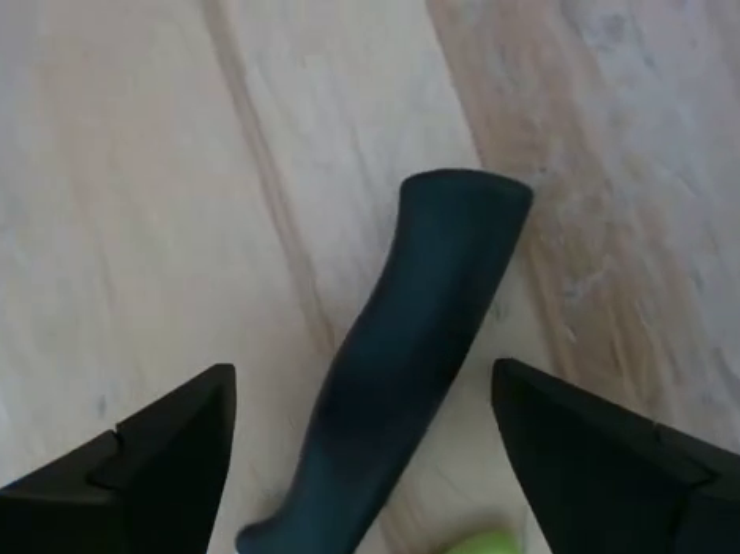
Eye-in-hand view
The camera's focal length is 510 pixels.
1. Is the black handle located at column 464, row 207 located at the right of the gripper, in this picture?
yes
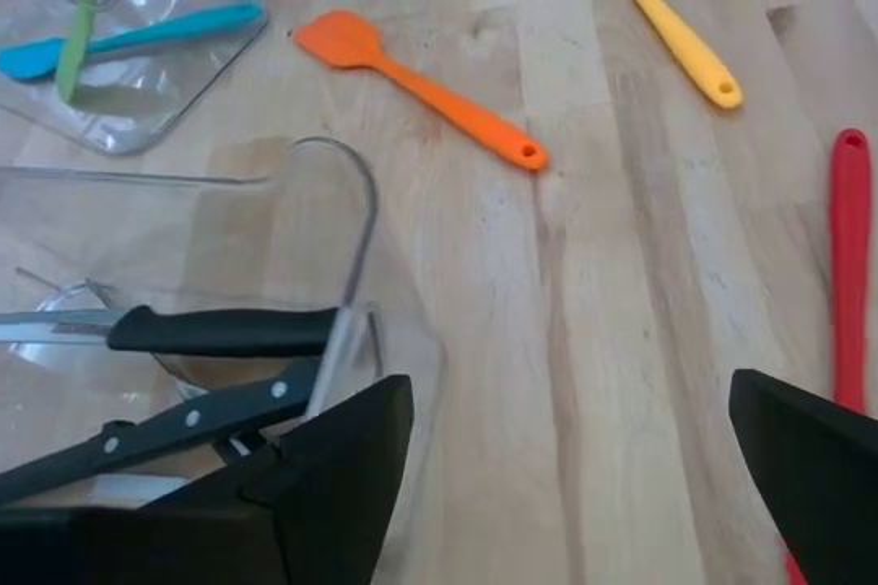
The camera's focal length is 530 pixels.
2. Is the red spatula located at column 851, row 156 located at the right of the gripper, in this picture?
yes
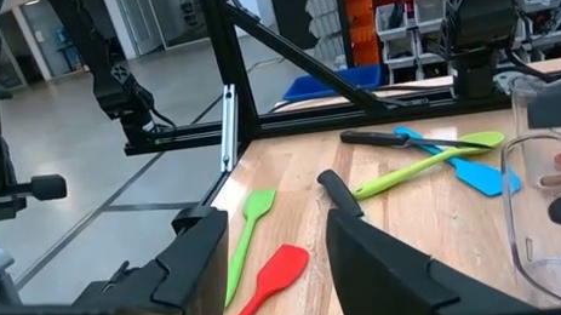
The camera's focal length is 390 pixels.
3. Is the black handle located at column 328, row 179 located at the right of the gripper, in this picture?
yes
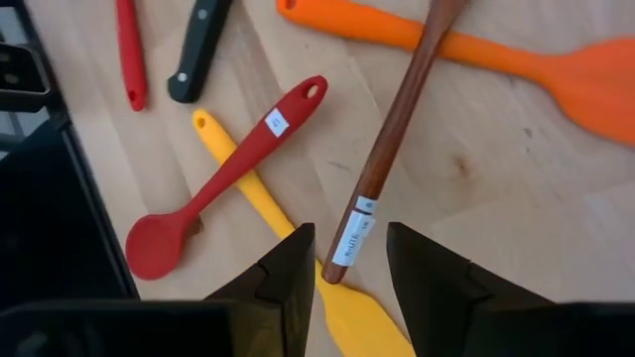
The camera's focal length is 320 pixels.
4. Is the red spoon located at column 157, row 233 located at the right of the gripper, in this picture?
no
